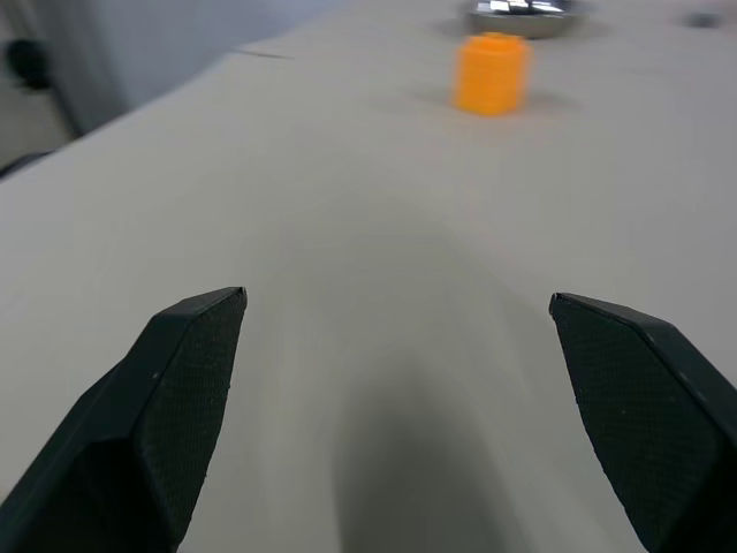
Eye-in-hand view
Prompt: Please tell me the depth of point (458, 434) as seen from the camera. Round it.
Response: Its depth is about 11 centimetres.

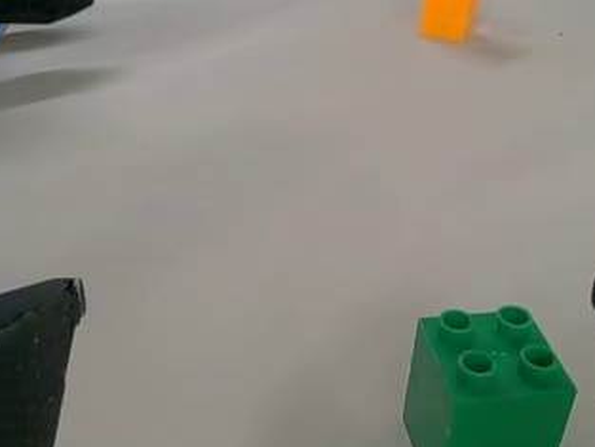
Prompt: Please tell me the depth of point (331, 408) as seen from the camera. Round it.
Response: Its depth is about 22 centimetres.

